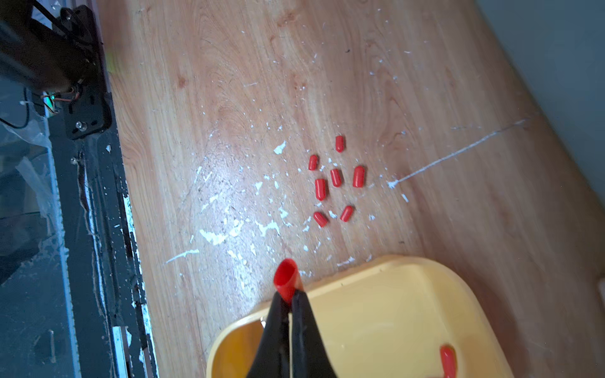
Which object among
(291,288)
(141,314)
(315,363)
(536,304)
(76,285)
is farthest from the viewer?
(76,285)

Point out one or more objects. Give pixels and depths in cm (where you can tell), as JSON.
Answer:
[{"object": "table", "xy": [229, 98], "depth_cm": 29.5}, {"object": "storage box", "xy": [386, 263]}]

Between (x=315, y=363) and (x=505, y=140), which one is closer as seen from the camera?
(x=315, y=363)

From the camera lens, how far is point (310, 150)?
269 mm

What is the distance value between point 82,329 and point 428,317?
453 millimetres

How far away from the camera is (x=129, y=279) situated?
0.294 m

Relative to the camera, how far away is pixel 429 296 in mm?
231

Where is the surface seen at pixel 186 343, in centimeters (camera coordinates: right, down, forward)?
(-14.2, 19.0, 27.2)

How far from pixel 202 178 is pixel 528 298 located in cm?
39.3

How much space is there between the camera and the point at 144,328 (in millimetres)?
284

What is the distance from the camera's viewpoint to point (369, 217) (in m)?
0.250

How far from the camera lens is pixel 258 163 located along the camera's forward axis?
0.915 ft

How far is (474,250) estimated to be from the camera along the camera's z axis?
0.230 metres

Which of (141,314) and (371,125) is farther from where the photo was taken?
(141,314)

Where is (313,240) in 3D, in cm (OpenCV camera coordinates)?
(2.1, 6.3, 25.8)

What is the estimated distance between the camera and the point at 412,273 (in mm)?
236

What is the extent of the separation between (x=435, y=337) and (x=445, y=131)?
0.212 meters

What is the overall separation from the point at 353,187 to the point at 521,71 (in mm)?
222
